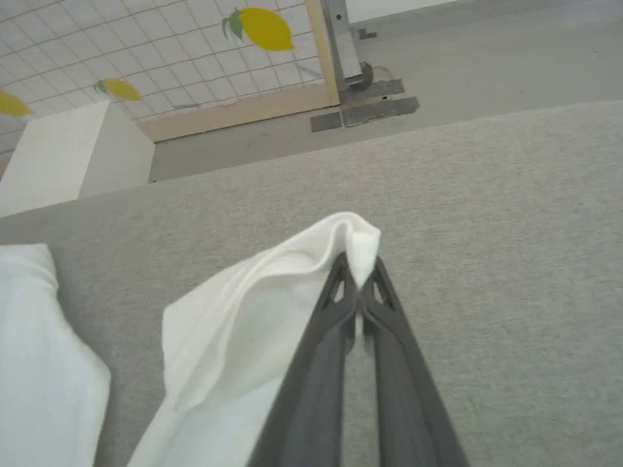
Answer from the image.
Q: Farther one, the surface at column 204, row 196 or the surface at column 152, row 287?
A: surface at column 204, row 196
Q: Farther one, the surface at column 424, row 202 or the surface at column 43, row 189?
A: surface at column 43, row 189
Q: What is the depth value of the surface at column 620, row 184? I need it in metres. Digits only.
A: 0.170
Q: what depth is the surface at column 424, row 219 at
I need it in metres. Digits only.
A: 0.185
